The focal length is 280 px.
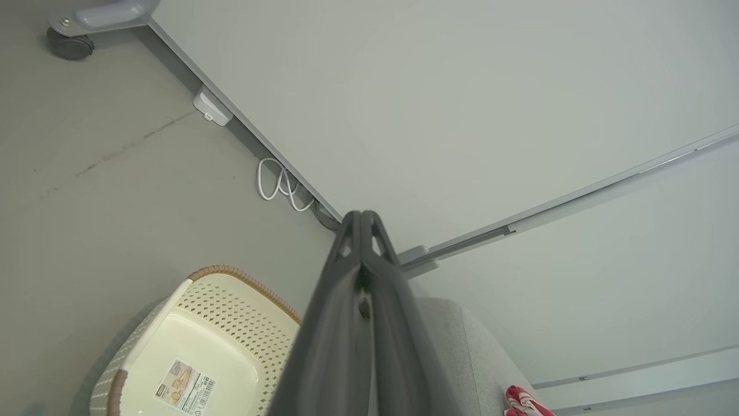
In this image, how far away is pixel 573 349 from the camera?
119.2 cm

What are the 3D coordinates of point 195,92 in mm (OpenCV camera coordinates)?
(-441, -274, 699)

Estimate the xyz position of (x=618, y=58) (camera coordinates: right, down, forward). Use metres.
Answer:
(0.513, -0.292, 0.552)

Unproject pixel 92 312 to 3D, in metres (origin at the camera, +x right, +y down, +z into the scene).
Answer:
(-0.387, 0.157, 0.372)

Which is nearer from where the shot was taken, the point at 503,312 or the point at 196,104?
the point at 196,104

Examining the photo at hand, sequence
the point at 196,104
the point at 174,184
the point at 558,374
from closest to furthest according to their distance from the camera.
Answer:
the point at 174,184
the point at 196,104
the point at 558,374

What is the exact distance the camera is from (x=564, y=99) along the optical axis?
24.06 inches

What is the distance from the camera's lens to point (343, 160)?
0.754 meters

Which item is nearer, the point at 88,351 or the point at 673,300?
the point at 88,351

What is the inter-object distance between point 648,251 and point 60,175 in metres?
1.410

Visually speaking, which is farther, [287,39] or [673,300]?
[673,300]

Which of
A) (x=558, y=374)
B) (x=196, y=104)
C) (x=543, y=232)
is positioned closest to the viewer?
(x=196, y=104)

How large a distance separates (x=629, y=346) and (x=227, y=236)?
1603mm

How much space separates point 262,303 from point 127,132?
0.419m

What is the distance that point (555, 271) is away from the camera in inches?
36.44

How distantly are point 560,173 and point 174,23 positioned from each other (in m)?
0.980

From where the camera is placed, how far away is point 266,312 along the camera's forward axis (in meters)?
0.461

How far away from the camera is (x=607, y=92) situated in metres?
0.593

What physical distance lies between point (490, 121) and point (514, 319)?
853mm

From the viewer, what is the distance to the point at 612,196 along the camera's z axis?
2.417 feet

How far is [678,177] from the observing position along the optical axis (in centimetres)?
68.1

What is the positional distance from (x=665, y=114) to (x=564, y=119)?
22.7 centimetres

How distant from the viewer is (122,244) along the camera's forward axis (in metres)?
0.438
